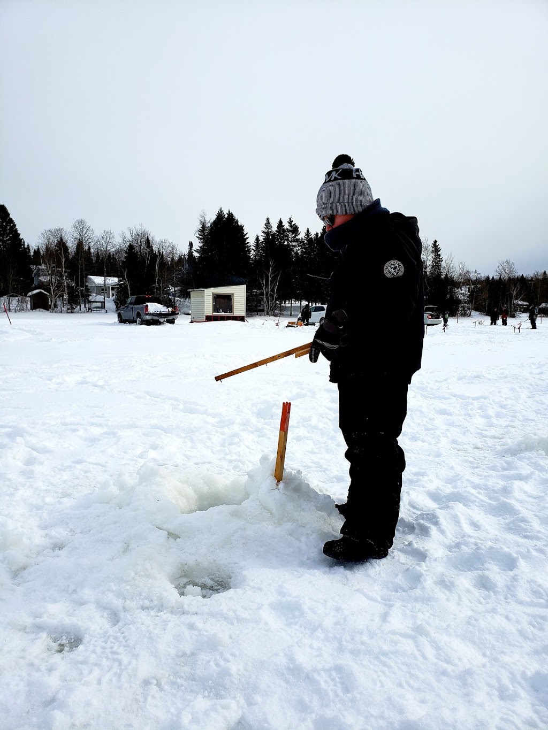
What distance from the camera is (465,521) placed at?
2.51 m

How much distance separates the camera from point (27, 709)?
1290 mm

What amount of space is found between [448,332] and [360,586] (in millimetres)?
26004

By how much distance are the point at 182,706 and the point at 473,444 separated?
11.8 feet

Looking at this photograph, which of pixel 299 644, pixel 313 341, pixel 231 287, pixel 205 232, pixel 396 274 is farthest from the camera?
pixel 205 232

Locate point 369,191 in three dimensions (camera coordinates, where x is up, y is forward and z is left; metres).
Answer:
(0.99, 2.32, -0.54)

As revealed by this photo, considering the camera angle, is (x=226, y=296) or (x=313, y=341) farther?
(x=226, y=296)

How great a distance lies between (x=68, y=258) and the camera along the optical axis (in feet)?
171

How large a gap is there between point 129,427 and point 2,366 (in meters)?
5.61

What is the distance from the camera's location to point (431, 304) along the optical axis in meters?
54.2

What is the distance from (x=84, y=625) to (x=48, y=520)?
107cm

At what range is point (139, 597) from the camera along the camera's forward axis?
1.79m

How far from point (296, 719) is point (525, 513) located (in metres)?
2.02

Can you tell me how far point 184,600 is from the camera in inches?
69.7

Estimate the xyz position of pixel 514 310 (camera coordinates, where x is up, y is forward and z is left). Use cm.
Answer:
(917, 6925, -4081)

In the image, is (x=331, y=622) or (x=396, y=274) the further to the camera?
(x=396, y=274)

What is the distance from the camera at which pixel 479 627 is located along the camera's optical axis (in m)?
1.62

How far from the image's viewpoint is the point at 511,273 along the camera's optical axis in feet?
238

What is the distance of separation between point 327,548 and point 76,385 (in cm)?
572

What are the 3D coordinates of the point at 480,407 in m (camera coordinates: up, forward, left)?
(-0.56, 5.41, -2.74)

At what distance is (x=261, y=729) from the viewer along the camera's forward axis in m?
1.24

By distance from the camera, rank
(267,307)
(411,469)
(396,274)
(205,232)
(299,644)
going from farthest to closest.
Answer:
(205,232)
(267,307)
(411,469)
(396,274)
(299,644)

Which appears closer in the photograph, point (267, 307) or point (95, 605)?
point (95, 605)
